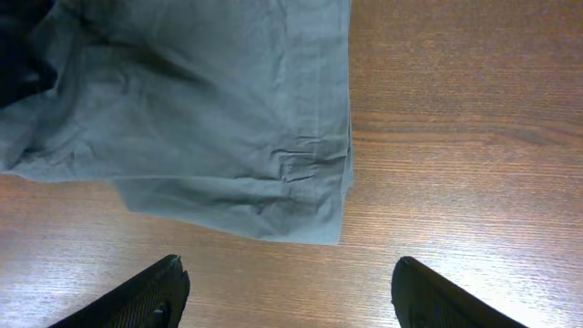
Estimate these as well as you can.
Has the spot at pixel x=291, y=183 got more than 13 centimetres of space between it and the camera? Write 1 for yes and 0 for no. 1
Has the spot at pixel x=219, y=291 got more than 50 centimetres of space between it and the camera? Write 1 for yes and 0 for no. 0
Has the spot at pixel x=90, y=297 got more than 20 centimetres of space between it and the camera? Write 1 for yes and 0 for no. 1
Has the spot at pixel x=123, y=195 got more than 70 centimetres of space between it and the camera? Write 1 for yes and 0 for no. 0
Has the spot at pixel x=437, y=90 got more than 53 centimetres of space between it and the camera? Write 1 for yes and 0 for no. 0
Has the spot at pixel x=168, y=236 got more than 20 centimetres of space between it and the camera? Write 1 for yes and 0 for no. 1
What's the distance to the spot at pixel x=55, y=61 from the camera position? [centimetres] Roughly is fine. about 28 centimetres
